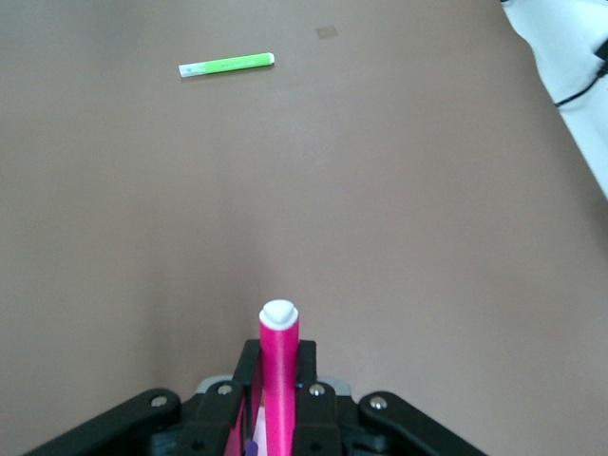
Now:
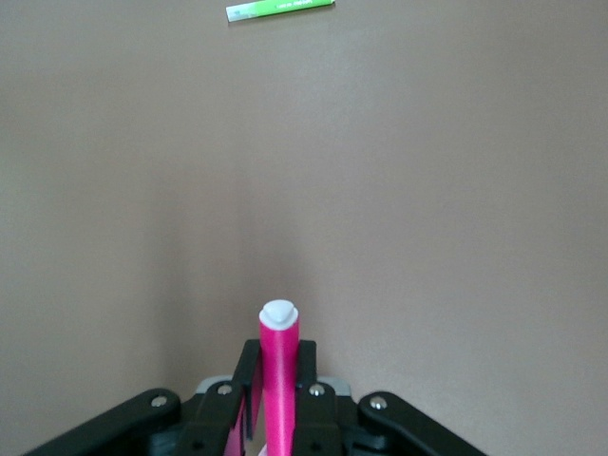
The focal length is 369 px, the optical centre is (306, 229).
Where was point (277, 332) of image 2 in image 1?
moved
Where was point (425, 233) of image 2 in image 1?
[342, 261]
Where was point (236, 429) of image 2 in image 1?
on the gripper
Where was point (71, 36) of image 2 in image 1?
[37, 86]
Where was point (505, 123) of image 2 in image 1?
[411, 169]
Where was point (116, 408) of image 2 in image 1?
on the gripper
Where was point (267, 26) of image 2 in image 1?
[215, 82]
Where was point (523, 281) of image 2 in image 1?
[421, 300]
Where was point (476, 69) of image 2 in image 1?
[388, 123]
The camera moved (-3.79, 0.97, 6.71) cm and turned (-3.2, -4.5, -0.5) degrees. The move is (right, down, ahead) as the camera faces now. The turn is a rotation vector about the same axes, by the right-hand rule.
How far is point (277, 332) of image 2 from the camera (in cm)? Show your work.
Match in image 1: it moved, so can't triangulate
Depth by eye ≈ 13.7 cm
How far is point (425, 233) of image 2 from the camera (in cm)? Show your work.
Match in image 1: (342, 261)
Lens distortion: small
With the camera's turn undone = (342, 261) rotated by (3.2, 4.5, 0.5) degrees = (371, 241)
Parallax in x = 371 − 425 = -54 px
Pixels from centre = 371 − 306 = 65 px
Depth = (focal length × move right − pixels from centre × move ahead) ÷ parallax = (369 × (-3.79) − 65 × 6.71) ÷ (-54) = (-1398.51 − 436.15) ÷ (-54) = -1834.66 ÷ (-54) = 34.0 cm
